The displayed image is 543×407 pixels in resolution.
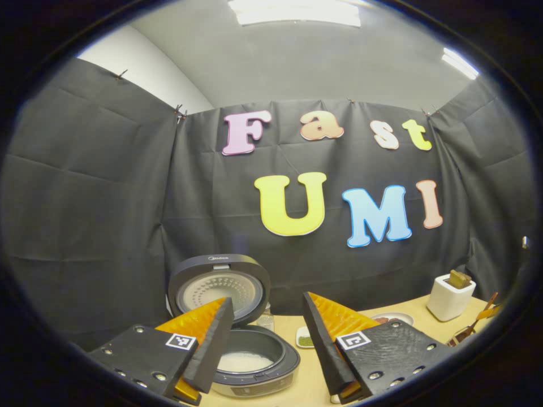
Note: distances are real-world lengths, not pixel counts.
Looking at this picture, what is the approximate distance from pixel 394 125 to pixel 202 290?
1441mm

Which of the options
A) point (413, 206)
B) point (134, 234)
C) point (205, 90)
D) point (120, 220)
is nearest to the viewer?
point (120, 220)

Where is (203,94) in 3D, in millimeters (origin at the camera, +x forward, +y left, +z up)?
(2474, 1177, 2202)

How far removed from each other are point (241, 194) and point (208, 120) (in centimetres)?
70.0

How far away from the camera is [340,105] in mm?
1024

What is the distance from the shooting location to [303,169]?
90.9 centimetres

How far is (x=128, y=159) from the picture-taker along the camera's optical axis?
0.710 m

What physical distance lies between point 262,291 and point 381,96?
334.5cm

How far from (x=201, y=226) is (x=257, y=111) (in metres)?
0.891

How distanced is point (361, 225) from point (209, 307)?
2.764ft

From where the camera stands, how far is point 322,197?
0.837m

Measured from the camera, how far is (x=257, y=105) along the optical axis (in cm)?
109.3

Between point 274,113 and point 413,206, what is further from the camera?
point 274,113

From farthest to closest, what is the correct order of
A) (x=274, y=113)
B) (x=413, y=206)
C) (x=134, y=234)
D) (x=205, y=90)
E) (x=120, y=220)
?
(x=205, y=90) > (x=274, y=113) > (x=413, y=206) > (x=134, y=234) > (x=120, y=220)

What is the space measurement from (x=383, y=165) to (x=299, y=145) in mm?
500

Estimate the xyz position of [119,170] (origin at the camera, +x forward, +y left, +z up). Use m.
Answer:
(0.652, 0.763, 0.191)

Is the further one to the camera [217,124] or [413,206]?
[217,124]

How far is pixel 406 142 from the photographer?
2.878 feet

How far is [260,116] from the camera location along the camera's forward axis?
1.039 meters

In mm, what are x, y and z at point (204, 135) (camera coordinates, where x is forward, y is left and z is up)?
(1049, 437, 509)

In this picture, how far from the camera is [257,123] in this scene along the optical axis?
101.9 cm

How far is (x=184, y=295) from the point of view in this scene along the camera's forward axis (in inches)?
12.61

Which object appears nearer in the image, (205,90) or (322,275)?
(322,275)
